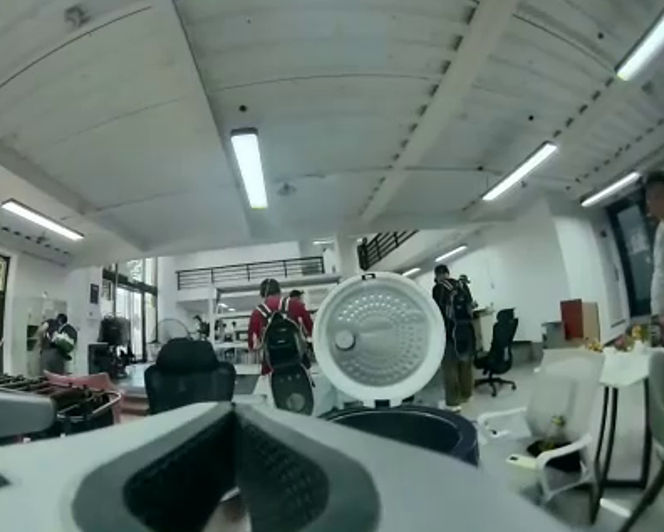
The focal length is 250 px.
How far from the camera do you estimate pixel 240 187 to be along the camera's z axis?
2.676 metres

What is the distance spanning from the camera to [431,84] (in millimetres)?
1972

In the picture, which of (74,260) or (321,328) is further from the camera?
(74,260)

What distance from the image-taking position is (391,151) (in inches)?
110.37

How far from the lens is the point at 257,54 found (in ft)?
4.523

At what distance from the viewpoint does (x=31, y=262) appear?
2154 millimetres

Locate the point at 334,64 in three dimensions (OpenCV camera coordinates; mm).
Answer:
(118, -1432, 1632)

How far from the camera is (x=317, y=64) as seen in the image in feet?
5.224

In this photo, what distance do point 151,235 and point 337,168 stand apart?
2947 millimetres

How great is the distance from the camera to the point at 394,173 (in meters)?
3.125

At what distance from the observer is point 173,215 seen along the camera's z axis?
2926 mm

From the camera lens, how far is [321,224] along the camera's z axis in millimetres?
4205

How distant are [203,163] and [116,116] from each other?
963mm

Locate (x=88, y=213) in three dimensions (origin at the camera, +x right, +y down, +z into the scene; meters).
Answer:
(-2.839, -0.716, 2.076)

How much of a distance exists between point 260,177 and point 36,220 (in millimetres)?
2482

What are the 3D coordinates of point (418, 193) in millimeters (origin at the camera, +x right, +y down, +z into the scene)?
(1298, -1044, 3857)

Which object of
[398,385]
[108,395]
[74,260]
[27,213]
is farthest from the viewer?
[74,260]

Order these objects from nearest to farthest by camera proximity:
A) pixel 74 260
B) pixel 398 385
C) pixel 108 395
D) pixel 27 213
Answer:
1. pixel 398 385
2. pixel 108 395
3. pixel 27 213
4. pixel 74 260

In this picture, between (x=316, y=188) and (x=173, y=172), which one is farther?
(x=316, y=188)

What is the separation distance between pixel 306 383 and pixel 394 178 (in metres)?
2.539

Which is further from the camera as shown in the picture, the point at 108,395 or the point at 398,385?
the point at 108,395

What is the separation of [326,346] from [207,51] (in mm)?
1834

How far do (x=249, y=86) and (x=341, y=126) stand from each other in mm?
948
